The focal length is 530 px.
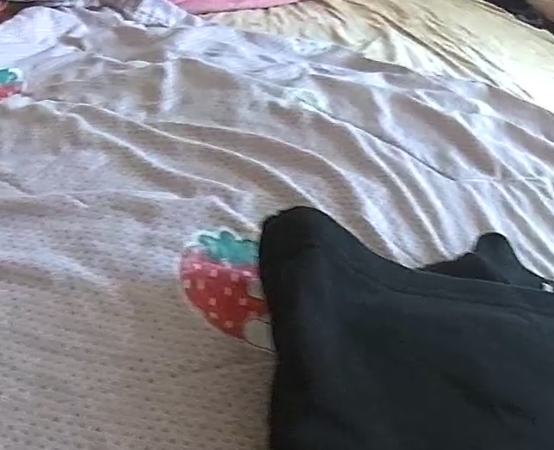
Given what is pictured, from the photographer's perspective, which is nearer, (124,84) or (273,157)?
(273,157)

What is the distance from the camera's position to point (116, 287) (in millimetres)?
239

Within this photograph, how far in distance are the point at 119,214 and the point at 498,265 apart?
21.6cm

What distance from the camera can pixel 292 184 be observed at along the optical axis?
0.32 m

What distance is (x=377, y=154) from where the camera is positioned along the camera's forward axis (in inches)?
15.13

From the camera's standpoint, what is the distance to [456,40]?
3.029 ft

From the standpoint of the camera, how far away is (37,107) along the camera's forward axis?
1.218 ft

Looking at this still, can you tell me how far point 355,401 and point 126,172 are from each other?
0.667 ft

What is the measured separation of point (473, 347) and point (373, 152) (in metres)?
0.20

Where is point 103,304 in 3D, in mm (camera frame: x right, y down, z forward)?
(-78, 35, 229)

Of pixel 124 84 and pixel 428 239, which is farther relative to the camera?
pixel 124 84

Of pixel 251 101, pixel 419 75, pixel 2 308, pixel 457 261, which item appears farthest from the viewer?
pixel 419 75

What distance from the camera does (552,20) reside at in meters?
1.51

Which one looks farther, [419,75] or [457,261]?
[419,75]

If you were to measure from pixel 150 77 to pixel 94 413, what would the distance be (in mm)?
315

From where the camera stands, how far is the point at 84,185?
300 mm

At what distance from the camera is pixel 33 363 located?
0.649 ft

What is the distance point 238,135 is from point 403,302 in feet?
0.58

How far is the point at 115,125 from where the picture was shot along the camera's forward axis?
0.36 metres

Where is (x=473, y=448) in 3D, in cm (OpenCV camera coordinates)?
(7.8, 8.2, 18.1)

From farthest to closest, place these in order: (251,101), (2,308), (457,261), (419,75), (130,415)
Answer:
(419,75) → (251,101) → (457,261) → (2,308) → (130,415)

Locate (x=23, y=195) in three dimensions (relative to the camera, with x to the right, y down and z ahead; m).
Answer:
(-0.145, -0.021, 0.284)

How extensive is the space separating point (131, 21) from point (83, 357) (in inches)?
19.80
